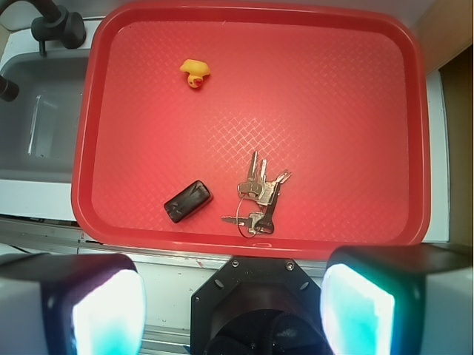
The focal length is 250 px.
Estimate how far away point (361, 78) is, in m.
0.290
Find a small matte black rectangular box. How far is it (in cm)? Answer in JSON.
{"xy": [187, 200], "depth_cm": 24.1}
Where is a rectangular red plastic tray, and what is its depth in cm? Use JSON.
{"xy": [415, 111], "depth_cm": 27.7}
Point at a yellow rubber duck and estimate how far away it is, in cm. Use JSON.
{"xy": [194, 73], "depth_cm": 27.7}
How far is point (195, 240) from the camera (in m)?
0.271
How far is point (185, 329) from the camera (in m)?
0.277
